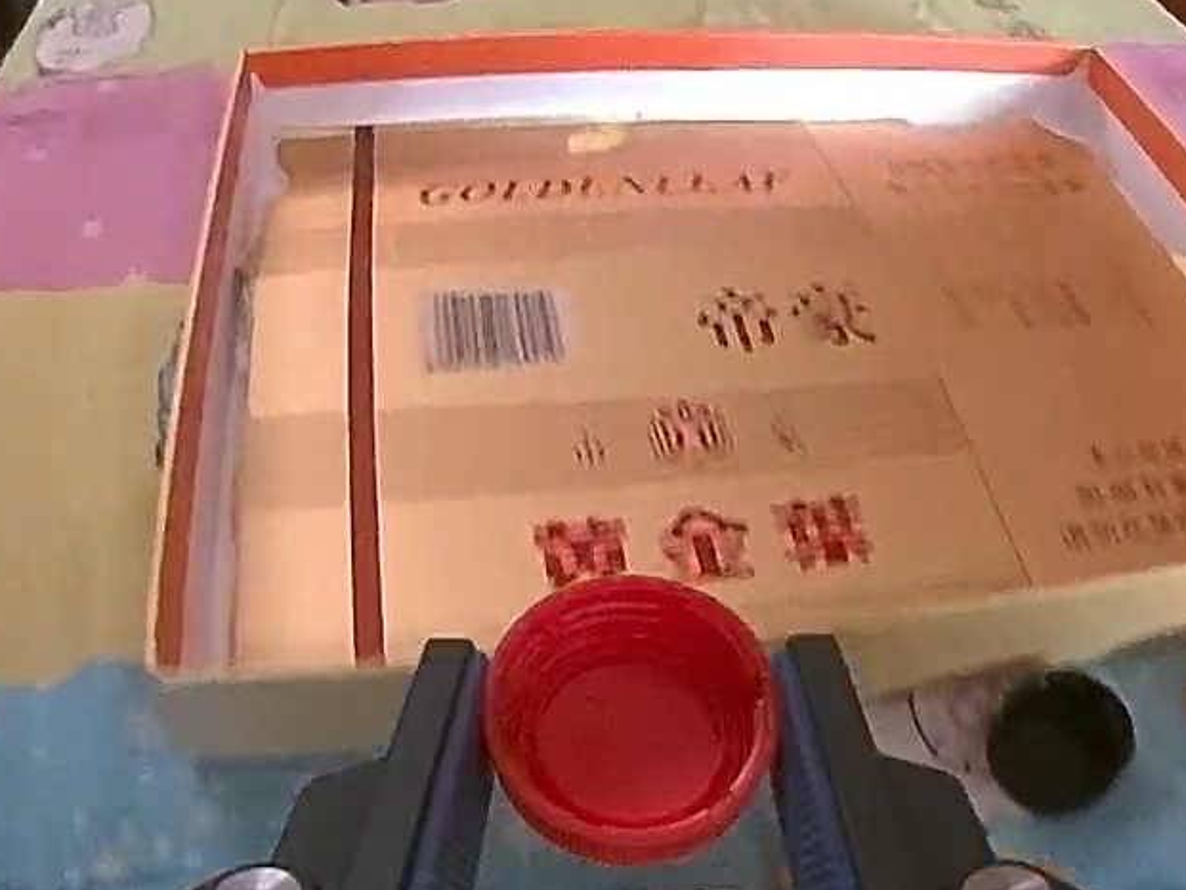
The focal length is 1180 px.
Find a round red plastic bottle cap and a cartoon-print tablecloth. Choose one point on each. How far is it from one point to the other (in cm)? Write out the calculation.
Round red plastic bottle cap: pixel (627, 711), depth ≈ 12.0 cm
Cartoon-print tablecloth: pixel (0, 256), depth ≈ 31.8 cm
Gap across the image ≈ 20.4 cm
Depth gap = 31.8 - 12.0 = 19.8 cm
Straight-line distance = √(gap across the image² + depth gap²) = √(20.4² + 19.8²) = 28.4 cm
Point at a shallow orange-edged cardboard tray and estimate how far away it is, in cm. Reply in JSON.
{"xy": [197, 350], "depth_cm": 25.8}
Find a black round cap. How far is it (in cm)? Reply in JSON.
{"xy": [1060, 738], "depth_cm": 22.3}
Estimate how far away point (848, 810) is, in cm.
9.1
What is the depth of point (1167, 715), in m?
0.235
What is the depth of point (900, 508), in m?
0.274
